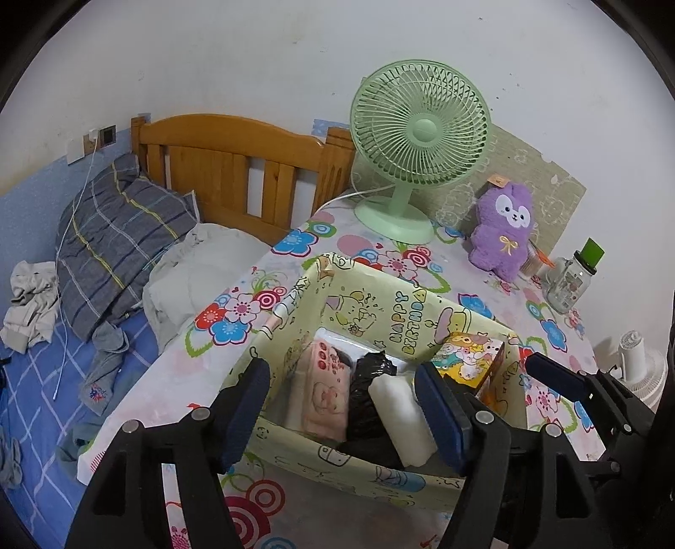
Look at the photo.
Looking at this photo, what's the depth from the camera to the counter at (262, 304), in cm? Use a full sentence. Measured from the camera, the counter at (262, 304) is 29 cm away.
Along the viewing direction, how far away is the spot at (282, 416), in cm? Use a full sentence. The z-distance from the camera to the spot at (282, 416) is 19 cm.
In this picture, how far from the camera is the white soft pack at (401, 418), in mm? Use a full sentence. The camera sees the white soft pack at (401, 418) at a depth of 154 mm.
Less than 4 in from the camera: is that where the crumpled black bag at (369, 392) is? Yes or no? no
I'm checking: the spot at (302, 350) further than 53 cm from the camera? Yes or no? no
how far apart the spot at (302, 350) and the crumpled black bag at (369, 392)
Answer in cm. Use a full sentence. The distance of the spot at (302, 350) from the crumpled black bag at (369, 392) is about 8 cm.
